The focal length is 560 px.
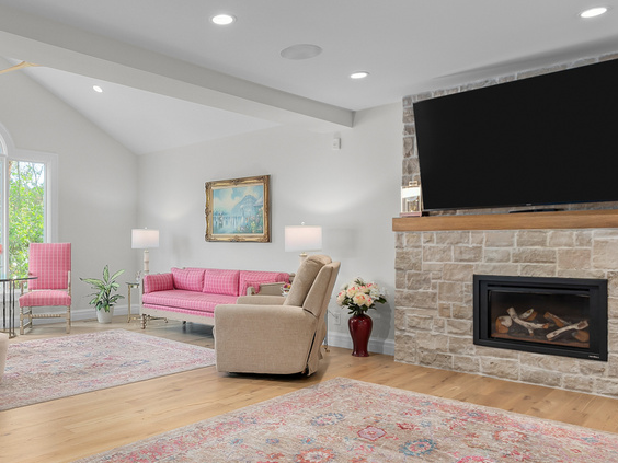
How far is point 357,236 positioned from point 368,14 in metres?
2.81

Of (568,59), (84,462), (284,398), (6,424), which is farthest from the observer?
(568,59)

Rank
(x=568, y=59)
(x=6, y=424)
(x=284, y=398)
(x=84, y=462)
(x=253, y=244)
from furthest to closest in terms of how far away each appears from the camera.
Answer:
(x=253, y=244) → (x=568, y=59) → (x=284, y=398) → (x=6, y=424) → (x=84, y=462)

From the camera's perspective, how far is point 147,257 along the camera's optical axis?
758cm

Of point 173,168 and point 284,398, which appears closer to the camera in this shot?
point 284,398

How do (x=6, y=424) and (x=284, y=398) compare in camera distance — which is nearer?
(x=6, y=424)

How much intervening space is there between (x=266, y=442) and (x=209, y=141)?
17.0 ft

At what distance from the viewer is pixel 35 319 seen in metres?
6.91

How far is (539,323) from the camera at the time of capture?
189 inches

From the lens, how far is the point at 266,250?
683 centimetres

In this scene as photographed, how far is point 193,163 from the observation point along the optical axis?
7605 mm

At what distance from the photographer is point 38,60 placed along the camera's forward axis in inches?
141

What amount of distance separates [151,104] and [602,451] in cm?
583

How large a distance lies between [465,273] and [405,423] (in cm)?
190

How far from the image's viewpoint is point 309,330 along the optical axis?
14.3 ft

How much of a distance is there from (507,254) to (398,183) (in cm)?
132

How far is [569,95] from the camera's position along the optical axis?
14.6 feet

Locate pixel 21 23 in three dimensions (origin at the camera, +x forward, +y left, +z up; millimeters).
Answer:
(3127, 1733, 1263)

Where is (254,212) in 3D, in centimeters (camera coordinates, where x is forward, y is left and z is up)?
(689, 70, 23)

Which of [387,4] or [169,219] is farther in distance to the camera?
[169,219]

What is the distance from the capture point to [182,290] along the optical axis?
7.06 meters

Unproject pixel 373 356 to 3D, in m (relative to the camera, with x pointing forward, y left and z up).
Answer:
(5.53, -0.58, -1.21)

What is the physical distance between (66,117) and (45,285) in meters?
2.41
